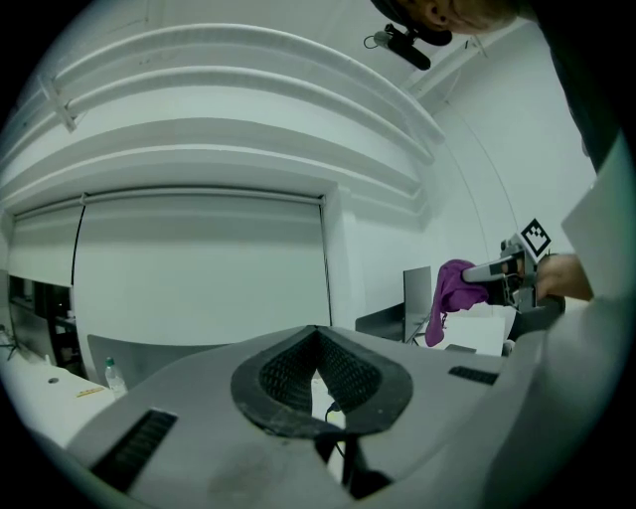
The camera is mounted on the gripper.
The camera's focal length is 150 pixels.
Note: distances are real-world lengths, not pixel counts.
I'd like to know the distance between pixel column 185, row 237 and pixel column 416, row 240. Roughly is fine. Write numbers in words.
one hundred seventy-three centimetres
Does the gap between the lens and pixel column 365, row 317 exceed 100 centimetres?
nope
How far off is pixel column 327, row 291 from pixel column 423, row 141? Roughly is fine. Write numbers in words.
one hundred eighty-two centimetres
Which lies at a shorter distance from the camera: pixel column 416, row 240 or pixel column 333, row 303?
pixel column 333, row 303
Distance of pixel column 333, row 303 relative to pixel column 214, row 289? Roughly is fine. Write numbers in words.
seventy centimetres
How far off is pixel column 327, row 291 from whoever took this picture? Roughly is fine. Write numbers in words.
ninety-five centimetres
